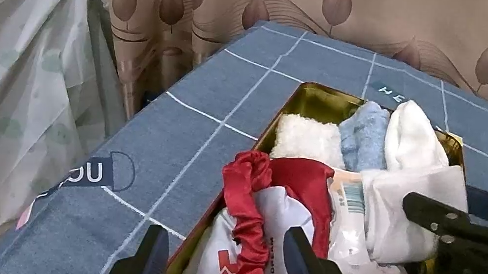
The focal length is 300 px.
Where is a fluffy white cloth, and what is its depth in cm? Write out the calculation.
Position in the image: (302, 137)
Edge pixels: (276, 134), (341, 145)
Size in the image = √((341 - 276)² + (145 - 134)²) = 66 px
Real size ≈ 5.5 cm
Depth = focal length × real size / size in the image = 300 × 5.5 / 66 = 25.0 cm
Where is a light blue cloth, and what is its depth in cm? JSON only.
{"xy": [362, 133], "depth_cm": 23.2}
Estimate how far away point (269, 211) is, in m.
0.166
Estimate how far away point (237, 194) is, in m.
0.174
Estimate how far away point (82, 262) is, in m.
0.196
